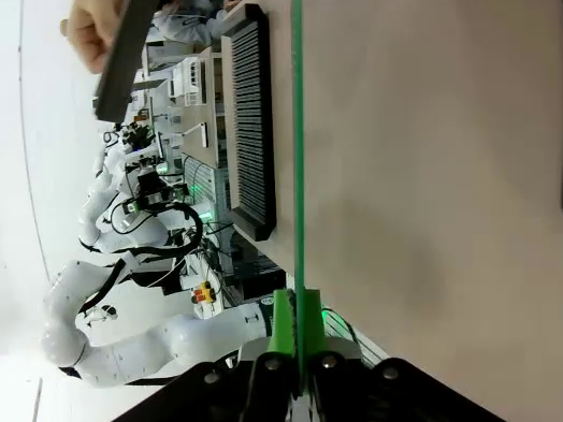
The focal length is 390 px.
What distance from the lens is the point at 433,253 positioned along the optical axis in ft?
1.309

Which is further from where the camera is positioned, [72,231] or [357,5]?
[72,231]

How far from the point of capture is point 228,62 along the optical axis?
95.2cm

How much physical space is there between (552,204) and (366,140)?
264mm

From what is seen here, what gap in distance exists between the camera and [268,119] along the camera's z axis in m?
0.748

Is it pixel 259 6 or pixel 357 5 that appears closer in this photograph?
pixel 357 5

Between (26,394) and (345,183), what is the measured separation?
4.069 m

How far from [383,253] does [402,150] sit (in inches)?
5.46

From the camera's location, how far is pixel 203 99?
1.885 metres

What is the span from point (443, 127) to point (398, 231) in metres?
0.143

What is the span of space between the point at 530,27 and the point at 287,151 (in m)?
0.504

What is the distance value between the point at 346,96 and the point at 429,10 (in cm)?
18.3

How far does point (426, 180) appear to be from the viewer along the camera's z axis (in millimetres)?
394

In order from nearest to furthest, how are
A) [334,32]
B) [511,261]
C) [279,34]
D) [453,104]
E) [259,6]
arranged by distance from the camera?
1. [511,261]
2. [453,104]
3. [334,32]
4. [279,34]
5. [259,6]

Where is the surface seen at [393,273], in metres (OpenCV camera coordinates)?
(0.141, 0.079, 0.470)

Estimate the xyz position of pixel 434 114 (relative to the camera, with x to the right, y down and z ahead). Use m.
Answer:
(0.156, -0.099, 0.366)

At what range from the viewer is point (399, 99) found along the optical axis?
0.413 meters

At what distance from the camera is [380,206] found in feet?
1.564

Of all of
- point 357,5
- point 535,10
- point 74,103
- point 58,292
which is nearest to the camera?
point 535,10

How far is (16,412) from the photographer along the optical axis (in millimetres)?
2686

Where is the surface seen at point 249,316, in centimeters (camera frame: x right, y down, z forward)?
(-8.1, 26.8, 96.0)

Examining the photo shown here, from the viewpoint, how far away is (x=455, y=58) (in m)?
0.326
